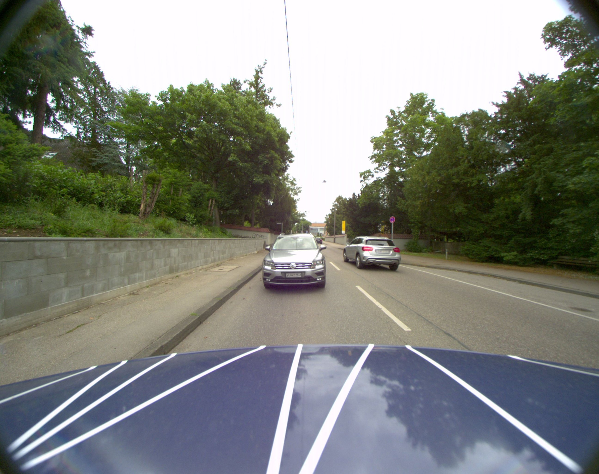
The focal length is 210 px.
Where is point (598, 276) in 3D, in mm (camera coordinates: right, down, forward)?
(12655, 1563, 8935)

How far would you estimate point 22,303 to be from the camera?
9.66 feet

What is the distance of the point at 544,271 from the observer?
10624 millimetres

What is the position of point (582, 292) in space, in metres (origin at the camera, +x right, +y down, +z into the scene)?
(8.91, 1.67, 6.65)

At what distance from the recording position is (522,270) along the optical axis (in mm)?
10693

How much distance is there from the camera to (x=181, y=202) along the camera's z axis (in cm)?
1098

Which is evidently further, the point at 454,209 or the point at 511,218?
the point at 454,209

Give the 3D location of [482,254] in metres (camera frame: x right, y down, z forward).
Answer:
(11.31, 0.91, 13.10)

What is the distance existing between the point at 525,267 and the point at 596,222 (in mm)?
3213

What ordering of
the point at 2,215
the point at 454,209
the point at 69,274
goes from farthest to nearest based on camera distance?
the point at 454,209 > the point at 2,215 > the point at 69,274

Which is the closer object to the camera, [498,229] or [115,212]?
[115,212]

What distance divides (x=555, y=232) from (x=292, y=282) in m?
14.7

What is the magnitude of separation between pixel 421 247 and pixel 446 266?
1095 cm

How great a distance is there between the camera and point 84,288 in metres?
3.80

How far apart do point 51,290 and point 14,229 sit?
2.39m

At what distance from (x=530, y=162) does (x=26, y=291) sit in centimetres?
1752

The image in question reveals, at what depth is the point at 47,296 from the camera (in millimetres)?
3253

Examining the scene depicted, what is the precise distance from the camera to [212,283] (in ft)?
21.8

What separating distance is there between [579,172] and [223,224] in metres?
24.9

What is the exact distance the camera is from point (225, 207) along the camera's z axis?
18.9 metres

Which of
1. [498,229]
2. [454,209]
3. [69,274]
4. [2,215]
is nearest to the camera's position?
[69,274]

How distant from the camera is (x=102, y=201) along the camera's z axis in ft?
26.5

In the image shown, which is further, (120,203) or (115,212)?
(120,203)
